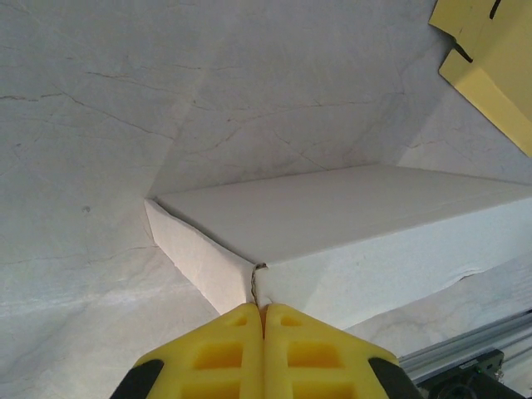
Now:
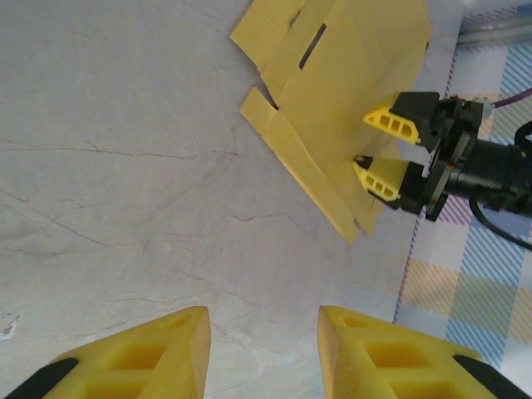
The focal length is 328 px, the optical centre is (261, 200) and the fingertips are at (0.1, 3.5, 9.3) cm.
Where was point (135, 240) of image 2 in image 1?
[342, 165]
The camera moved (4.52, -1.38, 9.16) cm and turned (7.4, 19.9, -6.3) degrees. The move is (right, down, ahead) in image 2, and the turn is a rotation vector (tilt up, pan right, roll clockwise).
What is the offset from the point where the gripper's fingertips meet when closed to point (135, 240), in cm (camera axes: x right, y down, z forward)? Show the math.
Same point in image 1: (342, 165)
Lens distortion: small
Corrected for the turn = (342, 165) rotated by (-7.4, -19.9, 6.3) degrees = (227, 211)
Disparity in x = 227 - 135 = 92 px
Pixels from centre = 227 - 261 = -34 px
Depth = (focal length * move right - pixels from centre * move ahead) / disparity = (328 * 4.52 - (-34) * 9.16) / 92 = (1482.56 - (-311.44)) / 92 = 1794 / 92 = 19.5 cm
Right of the camera = (x - centre x) * depth / focal length = (135 - 261) * 19.5 / 328 = -7.5 cm
Down from the camera = (y - centre y) * depth / focal length = (240 - 200) * 19.5 / 328 = 2.4 cm
From the fingertips = (right, down, depth) - fingertips = (-7.5, 2.4, 19.5) - (0.1, 3.5, 9.3) = (-7.6, -1.1, 10.2) cm
If I closed now, would that point be between the fingertips? no
